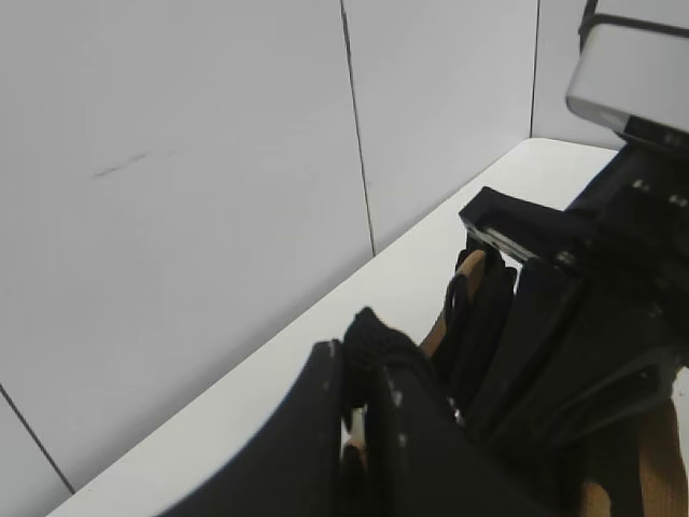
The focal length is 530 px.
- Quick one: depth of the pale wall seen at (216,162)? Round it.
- 46cm
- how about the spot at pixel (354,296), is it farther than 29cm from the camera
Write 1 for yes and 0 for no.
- 1
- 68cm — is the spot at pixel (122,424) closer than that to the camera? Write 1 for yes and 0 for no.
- 1
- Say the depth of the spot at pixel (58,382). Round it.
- 41cm
